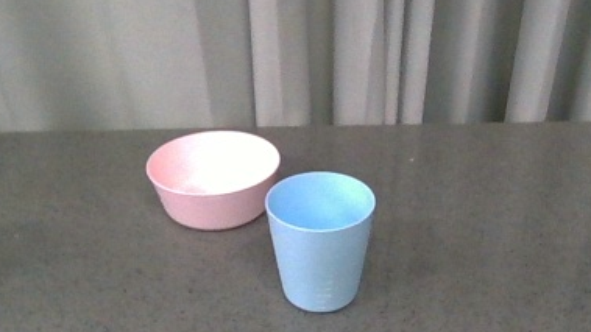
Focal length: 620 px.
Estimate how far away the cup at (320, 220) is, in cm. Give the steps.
True size ≈ 10.3 cm
Endpoints: (320, 172), (320, 310)
Size in pixels = 310 - 172 = 138 px
Distance = focal length · true size / size in pixels = 620 · 10.3 / 138 = 46.3 cm
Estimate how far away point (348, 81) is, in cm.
70.3
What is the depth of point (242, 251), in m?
0.519
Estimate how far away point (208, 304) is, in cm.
46.4
